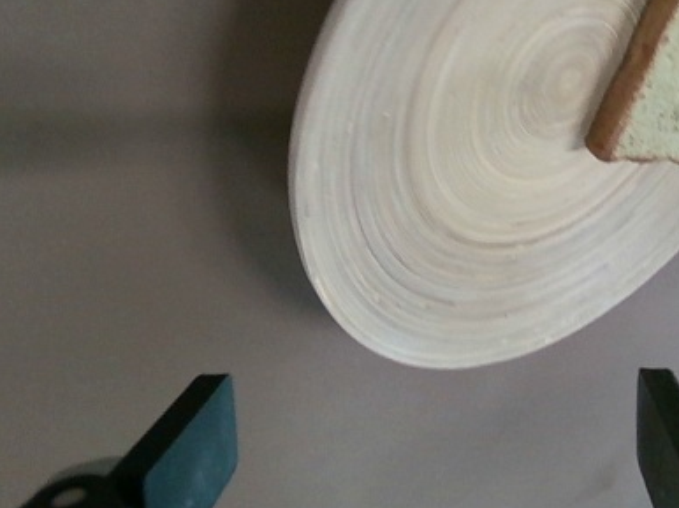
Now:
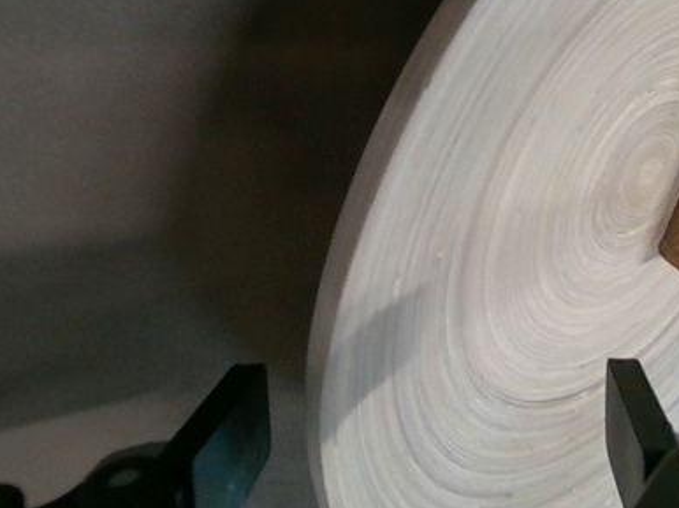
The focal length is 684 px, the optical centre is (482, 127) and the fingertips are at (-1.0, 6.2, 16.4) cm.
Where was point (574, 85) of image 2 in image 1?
[491, 7]
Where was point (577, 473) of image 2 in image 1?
[512, 303]
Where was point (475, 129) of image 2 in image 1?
[403, 29]
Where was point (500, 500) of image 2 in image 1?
[444, 305]
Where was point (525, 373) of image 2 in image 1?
[465, 217]
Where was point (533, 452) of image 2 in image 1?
[474, 279]
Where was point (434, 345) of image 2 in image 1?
[386, 177]
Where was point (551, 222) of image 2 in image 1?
[481, 107]
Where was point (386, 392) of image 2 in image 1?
[347, 200]
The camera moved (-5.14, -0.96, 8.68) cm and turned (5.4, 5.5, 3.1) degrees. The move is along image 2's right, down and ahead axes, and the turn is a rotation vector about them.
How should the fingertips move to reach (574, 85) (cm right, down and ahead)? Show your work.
Match in image 1: (491, 7)
Lens distortion: small
Corrected for the turn = (491, 7) rotated by (-5.4, -5.5, -3.1) degrees = (421, 74)
Disparity in x = 421 − 574 = -153 px
Pixels from centre = 421 − 482 = -61 px
Depth = (focal length × move right − pixels from centre × move ahead) / disparity = (684 × (-5.14) − (-61) × 8.68) / (-153) = (-3515.76 − (-529.48)) / (-153) = -2986.28 / (-153) = 19.5 cm
Right of the camera = (x − centre x) × depth / focal length = (574 − 482) × 19.5 / 684 = 2.6 cm
Down from the camera = (y − centre y) × depth / focal length = (85 − 127) × 19.5 / 684 = -1.2 cm
From the fingertips = (right, down, depth) − fingertips = (2.6, -1.2, 19.5) − (-1.0, 6.2, 16.4) = (3.6, -7.4, 3.1) cm
Between the fingers? no
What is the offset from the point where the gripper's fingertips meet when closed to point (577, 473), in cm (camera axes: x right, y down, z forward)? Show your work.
Match in image 1: (512, 303)
Lens distortion: small
Corrected for the turn = (512, 303) rotated by (-5.4, -5.5, -3.1) degrees = (458, 373)
Disparity in x = 458 − 577 = -119 px
Pixels from centre = 458 − 482 = -24 px
Depth = (focal length × move right − pixels from centre × move ahead) / disparity = (684 × (-5.14) − (-24) × 8.68) / (-119) = (-3515.76 − (-208.32)) / (-119) = -3307.44 / (-119) = 27.8 cm
Right of the camera = (x − centre x) × depth / focal length = (577 − 482) × 27.8 / 684 = 3.9 cm
Down from the camera = (y − centre y) × depth / focal length = (473 − 127) × 27.8 / 684 = 14.1 cm
From the fingertips = (right, down, depth) − fingertips = (3.9, 14.1, 27.8) − (-1.0, 6.2, 16.4) = (4.9, 7.9, 11.4) cm
Between the fingers? no
